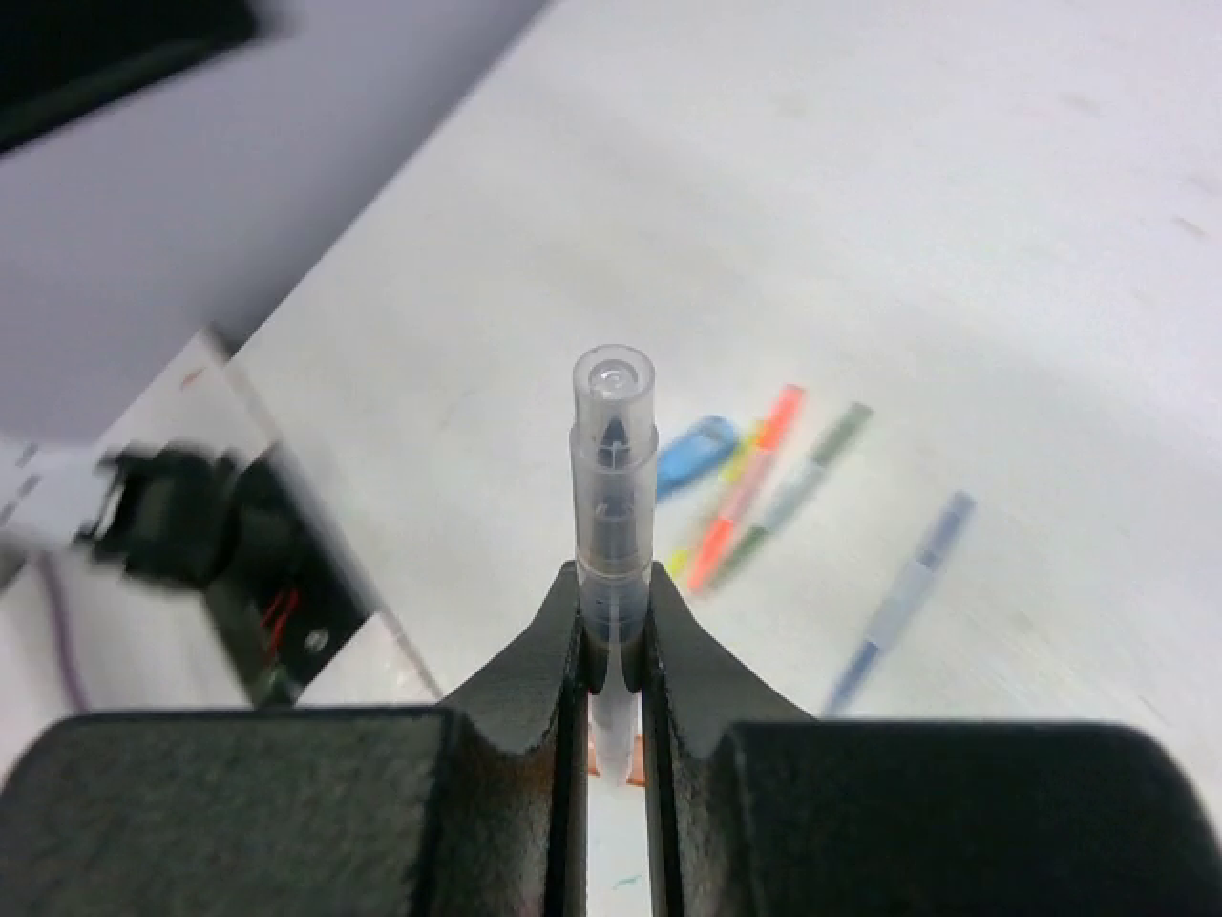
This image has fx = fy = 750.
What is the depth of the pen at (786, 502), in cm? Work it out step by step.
Actual size ≈ 13.6 cm
Edges: (714, 588), (867, 407)
Size in the image = sqrt((867 - 714)^2 + (588 - 407)^2) = 237 px
Depth = focal length * actual size / size in the image = 750 * 13.6 / 237 = 43.0 cm
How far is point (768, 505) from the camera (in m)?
0.436
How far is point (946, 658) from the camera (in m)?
0.371
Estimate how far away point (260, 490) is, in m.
0.597
